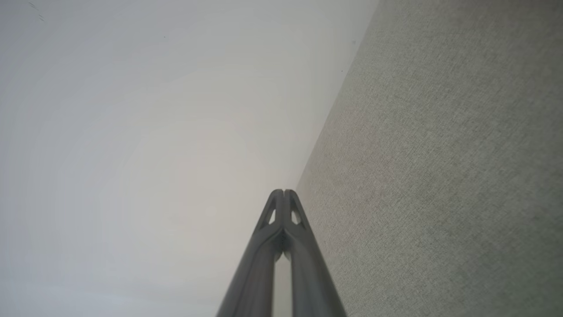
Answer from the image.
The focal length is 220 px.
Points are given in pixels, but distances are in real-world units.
### Please estimate how far the point at 379,213 lies from the point at 494,61.
Approximately 13.9 centimeters

### How far does the camera sit from the point at 478,293?
Approximately 11.6 centimeters

### Is it the point at 494,61 or the point at 414,155 that's closer to the camera?
The point at 494,61

### is the point at 481,172 further away than 30 centimeters from cam
(Y/N)
N

### closer one? the point at 379,213 / the point at 444,101
The point at 444,101

### Work out how far the point at 361,89 is from the camera's viewpoint.
Approximately 29.0 centimeters

